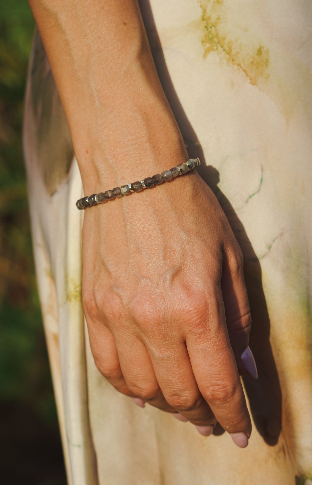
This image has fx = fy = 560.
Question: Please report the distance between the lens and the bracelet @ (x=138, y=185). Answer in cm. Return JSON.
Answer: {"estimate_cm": 28.1}

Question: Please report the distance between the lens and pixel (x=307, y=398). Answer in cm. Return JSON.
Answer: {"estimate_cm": 31.2}

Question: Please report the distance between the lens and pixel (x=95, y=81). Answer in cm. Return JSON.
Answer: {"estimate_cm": 28.8}

